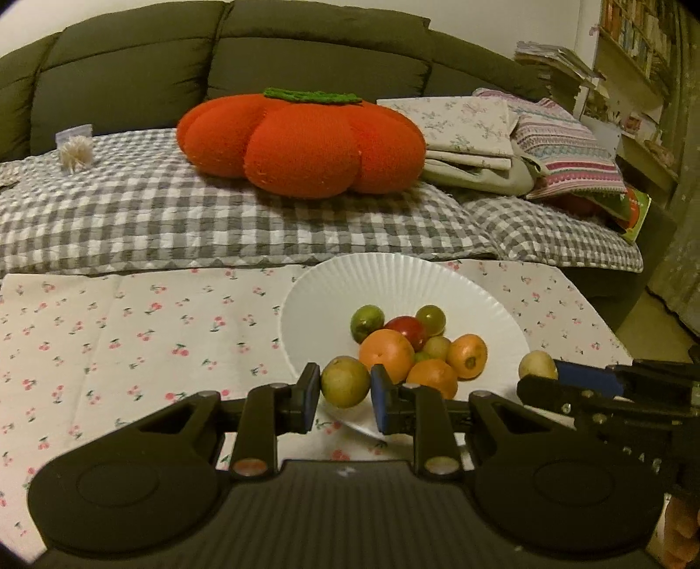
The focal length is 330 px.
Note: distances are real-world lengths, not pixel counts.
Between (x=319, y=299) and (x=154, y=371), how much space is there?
152mm

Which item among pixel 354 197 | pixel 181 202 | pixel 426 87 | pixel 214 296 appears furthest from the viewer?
pixel 426 87

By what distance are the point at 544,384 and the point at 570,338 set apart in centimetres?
24.9

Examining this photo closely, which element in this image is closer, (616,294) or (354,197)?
(354,197)

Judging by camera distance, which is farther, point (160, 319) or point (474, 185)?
point (474, 185)

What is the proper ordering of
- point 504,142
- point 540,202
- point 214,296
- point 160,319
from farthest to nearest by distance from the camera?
point 540,202
point 504,142
point 214,296
point 160,319

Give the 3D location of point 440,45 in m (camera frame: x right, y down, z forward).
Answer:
(0.282, -0.748, 0.738)

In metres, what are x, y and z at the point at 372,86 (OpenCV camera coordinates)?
(0.067, -0.539, 0.718)

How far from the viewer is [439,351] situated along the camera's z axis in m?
0.254

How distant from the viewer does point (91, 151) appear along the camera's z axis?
15.25 inches

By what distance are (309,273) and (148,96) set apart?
0.727 m

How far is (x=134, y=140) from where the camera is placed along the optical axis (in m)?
0.537

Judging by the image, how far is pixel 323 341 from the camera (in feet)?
0.823

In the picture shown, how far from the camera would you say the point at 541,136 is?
1.802ft

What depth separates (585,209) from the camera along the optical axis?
61.4 centimetres

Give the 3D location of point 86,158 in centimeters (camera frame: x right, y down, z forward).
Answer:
(-43.7, -22.9, 38.1)

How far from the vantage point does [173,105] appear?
0.626 meters

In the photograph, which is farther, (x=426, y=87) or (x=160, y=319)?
(x=426, y=87)

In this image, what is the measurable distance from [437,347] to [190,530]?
0.786ft

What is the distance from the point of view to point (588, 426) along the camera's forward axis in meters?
0.105

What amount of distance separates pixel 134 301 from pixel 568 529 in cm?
34.8

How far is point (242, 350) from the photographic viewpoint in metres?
0.253

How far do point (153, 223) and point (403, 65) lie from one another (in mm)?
766
